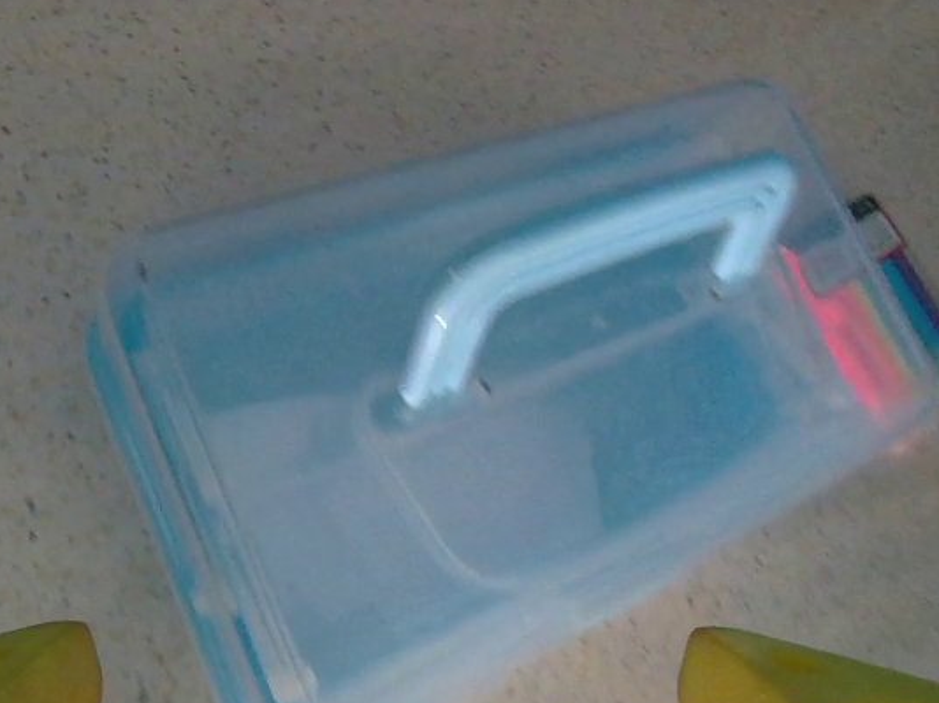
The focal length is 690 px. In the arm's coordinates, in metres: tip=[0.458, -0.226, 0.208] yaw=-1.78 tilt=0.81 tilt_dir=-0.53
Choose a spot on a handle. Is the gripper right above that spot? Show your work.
Handle: at (589, 255)
Going straight down, the gripper lands at: (237, 630)
Gap right in the picture ≈ 0.060 m
Gap up in the picture ≈ 0.088 m
Picture right, in the arm's axes = (cos(yaw), sin(yaw)) = (cos(-1.78), sin(-1.78)) = (-0.208, -0.978)
Picture up, in the arm's axes = (-sin(yaw), cos(yaw)) = (0.978, -0.208)
Move = gap right × picture right + gap up × picture up = 0.060 × (-0.208, -0.978) + 0.088 × (0.978, -0.208) = (0.074, -0.077) m
Goal = tip + move = (0.458, -0.226) + (0.074, -0.077) = (0.532, -0.303) m
Length of the move = √(0.074² + (-0.077)²) = 0.107 m
Lined up (within 0.02 m)? 0.107 ≥ 0.02, so no
